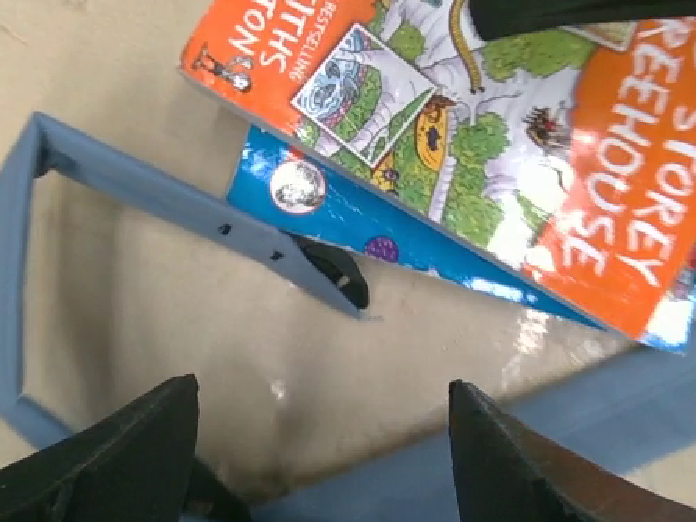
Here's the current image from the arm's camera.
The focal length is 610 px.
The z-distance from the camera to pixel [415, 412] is 277 millimeters.
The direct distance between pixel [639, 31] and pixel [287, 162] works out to 140 millimeters.
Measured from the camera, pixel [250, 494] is 282 millimeters away.
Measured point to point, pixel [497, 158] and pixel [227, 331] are 142 millimeters apart.
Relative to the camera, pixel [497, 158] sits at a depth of 223 millimeters.
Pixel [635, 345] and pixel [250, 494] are 191 millimeters apart.
